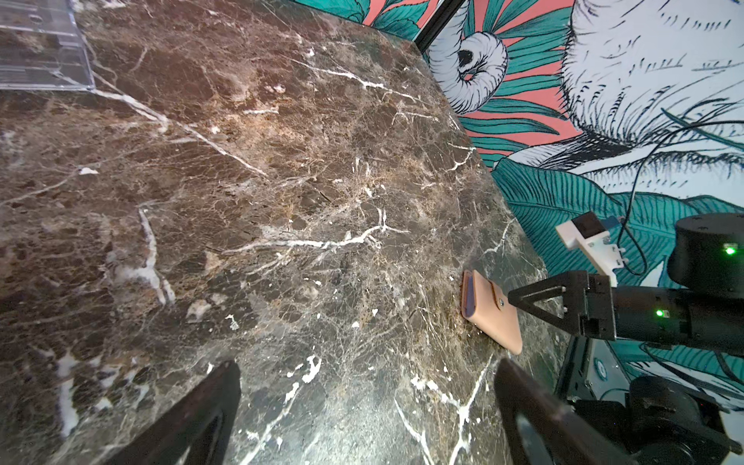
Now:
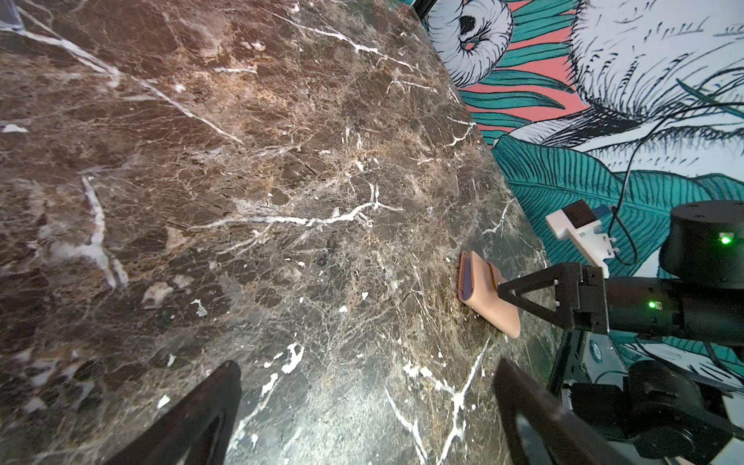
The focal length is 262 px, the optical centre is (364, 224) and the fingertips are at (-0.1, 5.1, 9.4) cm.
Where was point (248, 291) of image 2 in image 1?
[273, 308]
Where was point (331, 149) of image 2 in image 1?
[343, 178]
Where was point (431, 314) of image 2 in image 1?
[436, 330]
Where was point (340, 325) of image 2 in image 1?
[353, 339]
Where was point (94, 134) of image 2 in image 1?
[148, 173]
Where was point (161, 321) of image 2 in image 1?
[201, 334]
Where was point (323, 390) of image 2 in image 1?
[338, 399]
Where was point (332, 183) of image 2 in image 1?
[344, 209]
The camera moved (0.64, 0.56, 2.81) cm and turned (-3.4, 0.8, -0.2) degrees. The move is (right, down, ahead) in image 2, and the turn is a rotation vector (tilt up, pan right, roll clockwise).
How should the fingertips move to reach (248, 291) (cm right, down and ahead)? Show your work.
Same point in image 1: (273, 308)
Lens distortion: small
Without the rotation = (273, 308) rotated by (3.4, -0.8, 0.2) degrees = (270, 291)
Disparity in x = 270 - 248 = 22 px
Pixels from centre = 270 - 364 = -94 px
Depth = (focal length × move right - pixels from centre × move ahead) / disparity = (262 × 0.64 - (-94) × 2.81) / 22 = (167.68 - (-264.14)) / 22 = 431.82 / 22 = 19.6 cm
Right of the camera ≈ -8.6 cm
Down from the camera ≈ 4.7 cm
Offset = (right, down, depth) - fingertips = (-8.6, 4.7, 19.6) - (-0.1, 5.1, 9.4) = (-8.5, -0.4, 10.2) cm
Would the fingertips close on that exact spot? no
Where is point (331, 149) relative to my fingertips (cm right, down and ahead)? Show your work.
Same point in image 1: (343, 178)
Lens distortion: small, but non-square pixels can throw off triangulation
Depth ≈ 30.0 cm
Right of the camera ≈ -3.8 cm
Down from the camera ≈ -8.1 cm
Offset = (right, down, depth) - fingertips = (-3.8, -8.1, 30.0) - (-0.1, 5.1, 9.4) = (-3.7, -13.2, 20.6) cm
Would the fingertips close on that exact spot? no
